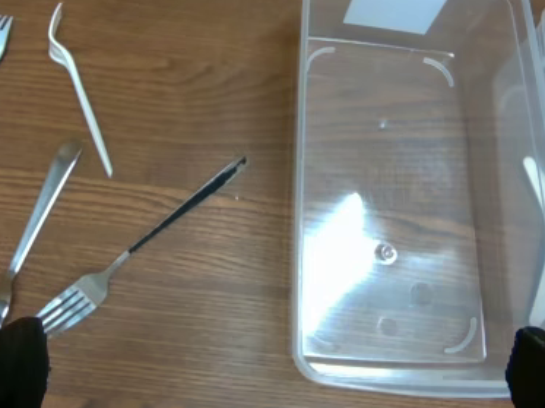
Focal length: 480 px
Question: If the thin white plastic fork @ (x=60, y=54) were shoved to the right across the picture, would it head toward the middle or the edge?
Answer: The middle.

Question: Hand placement for shoving the thin white plastic fork @ (x=60, y=54) toward the gripper: right or left side of it, from the camera's view?
Answer: Left.

